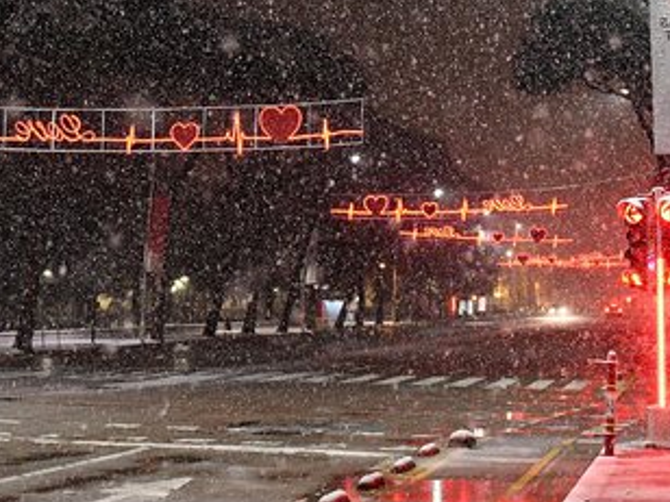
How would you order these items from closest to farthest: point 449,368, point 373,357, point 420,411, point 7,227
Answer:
1. point 420,411
2. point 449,368
3. point 373,357
4. point 7,227

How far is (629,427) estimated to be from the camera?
22.0 meters

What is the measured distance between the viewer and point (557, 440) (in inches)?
765

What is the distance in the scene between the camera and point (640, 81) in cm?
3841

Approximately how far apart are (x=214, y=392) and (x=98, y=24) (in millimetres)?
21337

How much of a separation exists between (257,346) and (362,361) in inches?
615

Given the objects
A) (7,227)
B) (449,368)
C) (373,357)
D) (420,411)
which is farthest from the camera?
(7,227)

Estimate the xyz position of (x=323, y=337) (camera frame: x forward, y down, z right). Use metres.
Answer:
(71.66, 5.16, -0.67)

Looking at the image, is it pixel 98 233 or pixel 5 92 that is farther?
pixel 98 233

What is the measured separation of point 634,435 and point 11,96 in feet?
104

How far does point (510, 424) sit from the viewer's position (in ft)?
72.7

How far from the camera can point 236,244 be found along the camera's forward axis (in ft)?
206

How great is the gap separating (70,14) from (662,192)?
1325 inches

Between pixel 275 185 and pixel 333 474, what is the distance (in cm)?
4650

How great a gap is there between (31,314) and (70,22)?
44.1 feet

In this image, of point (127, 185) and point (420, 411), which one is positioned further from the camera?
point (127, 185)

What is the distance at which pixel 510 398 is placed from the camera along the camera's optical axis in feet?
92.4

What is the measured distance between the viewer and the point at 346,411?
24844mm

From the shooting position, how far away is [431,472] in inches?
611

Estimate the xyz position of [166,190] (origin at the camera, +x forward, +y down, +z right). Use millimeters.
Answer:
(55403, -2830, -7707)

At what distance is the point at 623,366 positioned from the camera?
43869 millimetres

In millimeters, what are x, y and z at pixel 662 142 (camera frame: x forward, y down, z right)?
(15182, -1413, 4270)

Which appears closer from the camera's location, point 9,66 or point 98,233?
point 9,66
